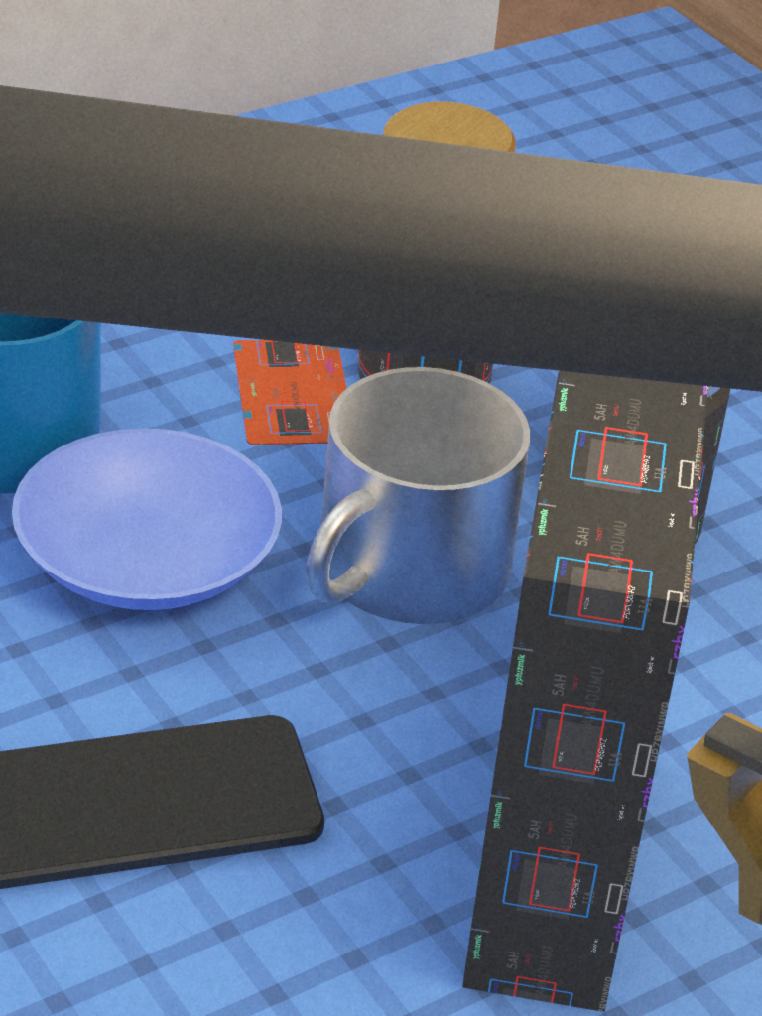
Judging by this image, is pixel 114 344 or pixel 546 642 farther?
pixel 114 344

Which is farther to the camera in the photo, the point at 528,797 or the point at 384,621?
the point at 384,621

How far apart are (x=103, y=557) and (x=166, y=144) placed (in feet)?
1.874

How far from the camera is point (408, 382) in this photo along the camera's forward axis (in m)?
1.124

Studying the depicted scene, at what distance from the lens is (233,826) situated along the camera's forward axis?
3.242 ft

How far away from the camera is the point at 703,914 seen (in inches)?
38.67

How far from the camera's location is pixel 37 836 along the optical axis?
97.6 cm

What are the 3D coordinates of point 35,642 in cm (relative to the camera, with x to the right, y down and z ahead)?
(-15.1, 5.9, 107.5)

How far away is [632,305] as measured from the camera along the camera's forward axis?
1.940ft

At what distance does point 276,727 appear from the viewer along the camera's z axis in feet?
3.392

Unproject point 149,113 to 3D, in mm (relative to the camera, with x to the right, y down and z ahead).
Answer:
(-53, -91, 567)

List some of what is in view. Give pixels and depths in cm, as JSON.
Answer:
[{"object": "card", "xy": [288, 390], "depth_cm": 123.1}, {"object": "mug", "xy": [413, 526], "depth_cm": 106.8}]

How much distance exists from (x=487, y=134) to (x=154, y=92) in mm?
548

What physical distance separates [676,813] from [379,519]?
18.0cm

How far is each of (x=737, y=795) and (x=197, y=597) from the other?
0.354m

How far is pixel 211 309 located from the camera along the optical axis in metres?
0.571

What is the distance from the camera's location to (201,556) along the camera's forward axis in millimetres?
1122
